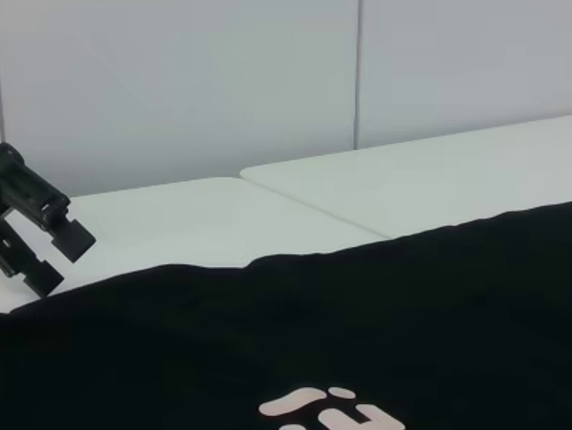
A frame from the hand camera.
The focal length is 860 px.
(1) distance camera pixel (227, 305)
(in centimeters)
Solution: 54.8 centimeters.
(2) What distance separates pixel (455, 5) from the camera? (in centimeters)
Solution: 106.1 centimeters.
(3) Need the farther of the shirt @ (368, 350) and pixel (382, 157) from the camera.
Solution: Pixel (382, 157).
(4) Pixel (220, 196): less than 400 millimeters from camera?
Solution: No.
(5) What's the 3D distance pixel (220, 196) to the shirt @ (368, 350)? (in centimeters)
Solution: 35.1 centimeters.
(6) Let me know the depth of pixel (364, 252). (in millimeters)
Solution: 656 millimeters.
